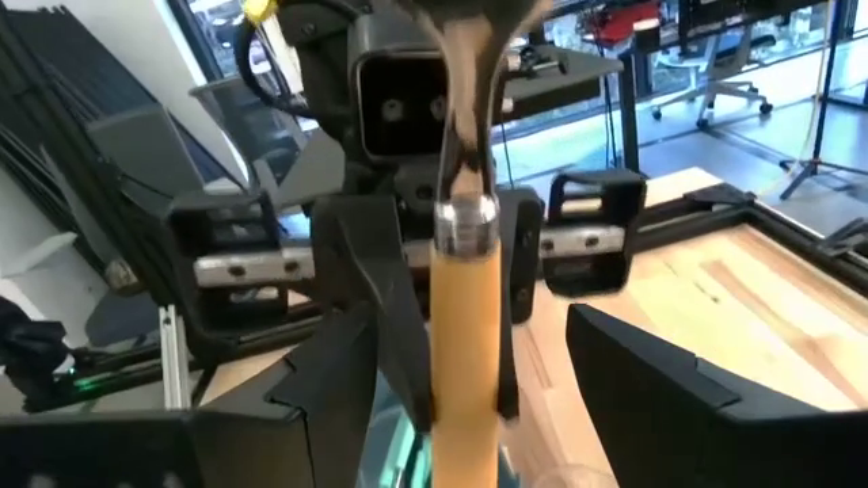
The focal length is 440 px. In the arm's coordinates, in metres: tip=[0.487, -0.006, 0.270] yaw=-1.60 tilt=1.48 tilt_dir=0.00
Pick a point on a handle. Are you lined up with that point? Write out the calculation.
Handle: pixel (465, 278)
Spot straight below the gripper: below the picture
Error right in the picture ≈ -0.001 m
Error up in the picture ≈ -0.013 m, after correcting for the viewing angle (in raw pixels, the point is above the landing spot)
Picture right, in the arm's axes = (cos(yaw), sin(yaw)) = (cos(-1.60), sin(-1.60)) = (-0.029, -1.000)
Picture up, in the arm's axes = (-sin(yaw), cos(yaw)) = (1.000, -0.029)
Move = error right × picture right + error up × picture up = -0.001 × (-0.029, -1.000) + (-0.013) × (1.000, -0.029) = (-0.013, 0.001) m
Goal = tip + move = (0.487, -0.006) + (-0.013, 0.001) = (0.474, -0.005) m
Distance to move = √((-0.013)² + 0.001²) = 0.013 m
Lined up (within 0.02 m)? 0.013 < 0.02, so yes
